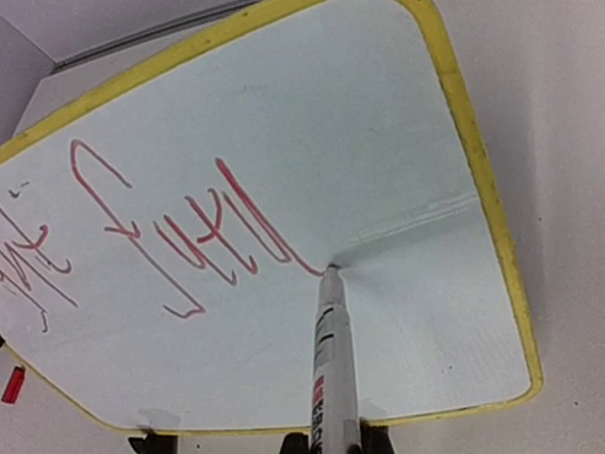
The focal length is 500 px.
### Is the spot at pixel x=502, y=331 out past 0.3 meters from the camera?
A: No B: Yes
A

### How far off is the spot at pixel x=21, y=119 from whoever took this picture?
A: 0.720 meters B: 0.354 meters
A

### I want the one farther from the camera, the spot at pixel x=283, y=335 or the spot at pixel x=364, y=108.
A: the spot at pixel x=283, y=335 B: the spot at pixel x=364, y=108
A

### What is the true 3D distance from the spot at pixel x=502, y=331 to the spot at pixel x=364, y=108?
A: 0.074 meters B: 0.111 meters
B

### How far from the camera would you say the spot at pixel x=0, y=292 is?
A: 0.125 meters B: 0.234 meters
B

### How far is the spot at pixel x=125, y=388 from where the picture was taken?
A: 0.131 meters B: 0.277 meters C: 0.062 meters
B

